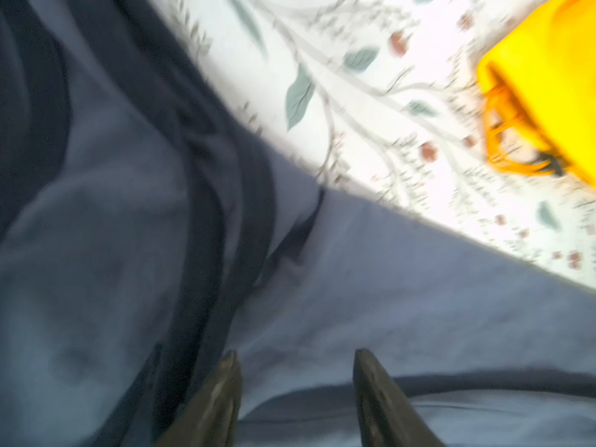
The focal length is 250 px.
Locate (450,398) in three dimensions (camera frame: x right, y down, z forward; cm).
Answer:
(9.2, 9.9, 14.8)

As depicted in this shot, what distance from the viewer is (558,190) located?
0.197 meters

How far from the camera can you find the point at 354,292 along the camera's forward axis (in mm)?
142

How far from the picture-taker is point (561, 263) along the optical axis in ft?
0.624

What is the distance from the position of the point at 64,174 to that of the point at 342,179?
13.5 centimetres

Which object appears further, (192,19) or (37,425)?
(192,19)

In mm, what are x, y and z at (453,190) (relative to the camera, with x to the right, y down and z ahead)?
(109, -22, 171)

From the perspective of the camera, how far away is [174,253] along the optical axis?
0.122m

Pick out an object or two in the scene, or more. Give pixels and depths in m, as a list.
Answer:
- yellow hat (591, 89): 0.190 m

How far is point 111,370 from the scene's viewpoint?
0.367ft

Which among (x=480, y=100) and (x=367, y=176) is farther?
(x=480, y=100)

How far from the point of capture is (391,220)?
15.5cm

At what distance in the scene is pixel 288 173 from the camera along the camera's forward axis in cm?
13.9

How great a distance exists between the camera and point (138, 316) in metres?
0.116

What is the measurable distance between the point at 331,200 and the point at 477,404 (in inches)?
5.85

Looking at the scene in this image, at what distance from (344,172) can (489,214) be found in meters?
0.115

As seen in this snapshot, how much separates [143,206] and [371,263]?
0.123 metres

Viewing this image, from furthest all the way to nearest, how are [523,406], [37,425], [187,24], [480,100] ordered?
[480,100]
[523,406]
[187,24]
[37,425]
